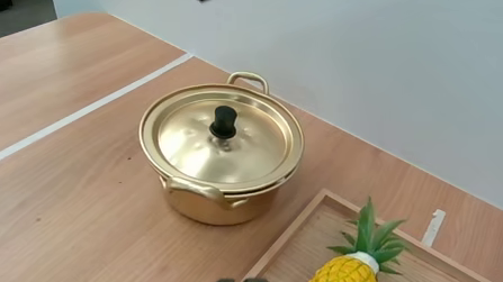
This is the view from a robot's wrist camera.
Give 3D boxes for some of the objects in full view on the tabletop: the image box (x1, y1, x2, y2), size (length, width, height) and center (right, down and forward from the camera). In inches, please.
1. gold pot with lid: [140, 72, 304, 225], [12.9, 6.4, 4.0], [-1.5, -1.2, 20.8] in

